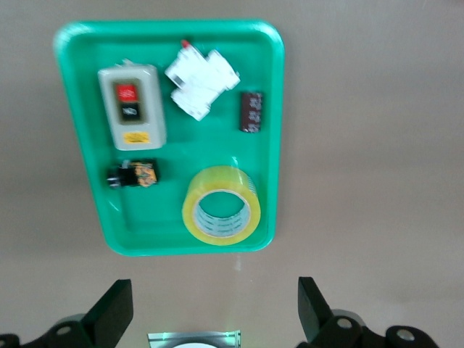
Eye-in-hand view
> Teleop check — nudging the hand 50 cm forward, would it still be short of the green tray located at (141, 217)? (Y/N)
N.
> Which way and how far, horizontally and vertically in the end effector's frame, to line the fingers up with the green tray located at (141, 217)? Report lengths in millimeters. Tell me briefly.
It's 140 mm left and 28 mm down.
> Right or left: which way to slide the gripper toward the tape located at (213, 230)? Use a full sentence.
With respect to the fingers, the tape located at (213, 230) is located on the left.
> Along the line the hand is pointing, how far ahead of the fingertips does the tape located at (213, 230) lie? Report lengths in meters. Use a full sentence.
Looking down the gripper's axis, the fingertips are behind the tape located at (213, 230) by 0.260 m.
